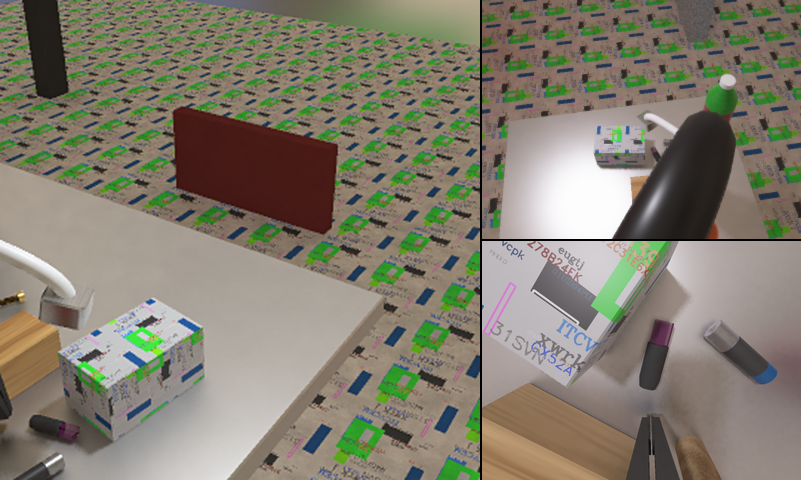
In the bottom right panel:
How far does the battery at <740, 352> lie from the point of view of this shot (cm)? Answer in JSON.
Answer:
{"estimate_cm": 10.8}
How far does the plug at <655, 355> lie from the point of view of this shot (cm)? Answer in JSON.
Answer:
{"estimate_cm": 11.0}
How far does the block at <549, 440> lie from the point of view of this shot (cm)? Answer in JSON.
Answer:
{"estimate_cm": 9.4}
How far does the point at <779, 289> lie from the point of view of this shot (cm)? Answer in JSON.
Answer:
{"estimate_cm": 11.4}
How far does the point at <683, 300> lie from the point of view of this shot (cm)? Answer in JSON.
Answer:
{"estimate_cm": 11.6}
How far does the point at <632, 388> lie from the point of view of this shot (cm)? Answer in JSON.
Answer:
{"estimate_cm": 12.9}
